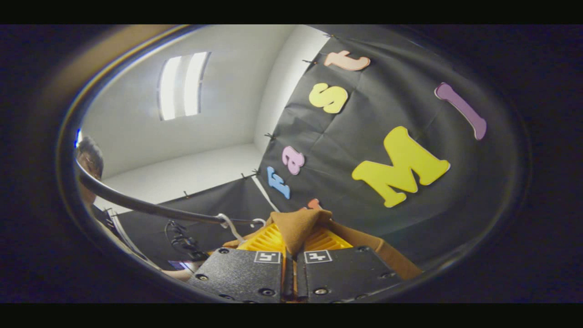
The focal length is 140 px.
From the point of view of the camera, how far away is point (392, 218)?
489 millimetres

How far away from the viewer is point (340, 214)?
721 millimetres

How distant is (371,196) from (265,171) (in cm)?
84.2

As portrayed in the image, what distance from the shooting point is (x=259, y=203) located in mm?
1098

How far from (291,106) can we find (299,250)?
77.1cm

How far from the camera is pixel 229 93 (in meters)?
0.976

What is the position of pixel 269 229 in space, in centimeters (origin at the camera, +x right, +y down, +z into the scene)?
(-2.0, 5.7, 11.6)

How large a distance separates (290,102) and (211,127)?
42.43 inches

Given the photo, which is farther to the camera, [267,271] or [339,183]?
[339,183]

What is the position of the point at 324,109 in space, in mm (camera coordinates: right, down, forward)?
(144, -323, 523)

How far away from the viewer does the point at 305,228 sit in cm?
10.4

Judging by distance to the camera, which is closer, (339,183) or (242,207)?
(339,183)

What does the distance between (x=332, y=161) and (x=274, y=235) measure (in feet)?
1.890

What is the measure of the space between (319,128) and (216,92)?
1.068 meters

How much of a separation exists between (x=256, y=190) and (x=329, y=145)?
2.526 ft

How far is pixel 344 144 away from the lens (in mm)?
534

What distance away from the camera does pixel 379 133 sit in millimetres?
386

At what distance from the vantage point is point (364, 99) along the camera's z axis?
1.181 ft

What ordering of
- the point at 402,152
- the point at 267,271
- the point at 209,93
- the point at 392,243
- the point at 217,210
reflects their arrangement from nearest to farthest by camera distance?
the point at 267,271 < the point at 402,152 < the point at 392,243 < the point at 209,93 < the point at 217,210

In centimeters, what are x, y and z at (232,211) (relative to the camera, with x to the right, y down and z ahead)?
(-62.8, 43.6, 130.4)

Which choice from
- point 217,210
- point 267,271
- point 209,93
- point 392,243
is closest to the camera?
point 267,271

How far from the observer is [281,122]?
0.777 m

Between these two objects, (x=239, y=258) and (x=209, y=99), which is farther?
(x=209, y=99)
